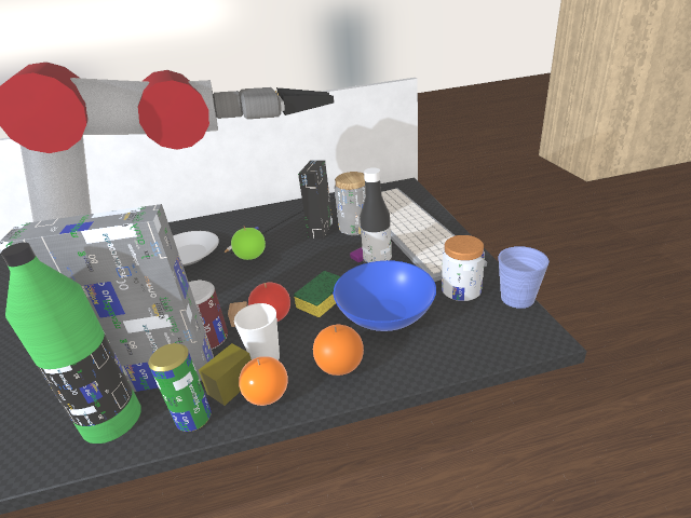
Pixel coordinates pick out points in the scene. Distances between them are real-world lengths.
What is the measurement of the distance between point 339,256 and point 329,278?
5.60 inches

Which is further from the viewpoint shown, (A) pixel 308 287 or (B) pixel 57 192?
(A) pixel 308 287

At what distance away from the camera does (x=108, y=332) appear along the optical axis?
680 millimetres

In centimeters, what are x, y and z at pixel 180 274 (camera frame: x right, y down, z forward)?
(-24.7, 2.3, 68.1)

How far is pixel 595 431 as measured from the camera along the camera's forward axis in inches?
56.67

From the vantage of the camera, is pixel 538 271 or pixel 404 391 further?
pixel 538 271

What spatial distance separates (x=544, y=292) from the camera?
203.6cm

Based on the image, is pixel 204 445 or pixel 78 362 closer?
pixel 78 362

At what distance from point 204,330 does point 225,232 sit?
1.559ft

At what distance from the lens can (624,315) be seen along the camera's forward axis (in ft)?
6.127

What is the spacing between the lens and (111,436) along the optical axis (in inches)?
26.33

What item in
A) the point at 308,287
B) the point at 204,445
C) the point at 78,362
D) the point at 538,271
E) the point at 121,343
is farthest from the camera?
the point at 308,287

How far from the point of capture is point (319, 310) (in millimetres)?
856

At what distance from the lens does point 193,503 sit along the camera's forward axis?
135.9cm

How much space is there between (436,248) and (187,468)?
3.587ft

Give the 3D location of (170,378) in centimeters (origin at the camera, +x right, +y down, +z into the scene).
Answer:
(-23.5, 16.0, 60.8)

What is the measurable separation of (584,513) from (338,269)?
0.973 meters

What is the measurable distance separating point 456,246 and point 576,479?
941 mm

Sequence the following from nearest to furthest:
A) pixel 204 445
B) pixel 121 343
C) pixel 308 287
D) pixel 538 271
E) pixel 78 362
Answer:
pixel 78 362, pixel 204 445, pixel 121 343, pixel 538 271, pixel 308 287

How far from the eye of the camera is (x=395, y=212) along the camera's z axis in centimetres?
116.9

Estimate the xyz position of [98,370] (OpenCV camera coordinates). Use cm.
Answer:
(-33.7, 15.2, 62.0)

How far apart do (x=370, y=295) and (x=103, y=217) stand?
1.598 feet

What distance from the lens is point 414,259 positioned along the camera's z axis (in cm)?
98.4
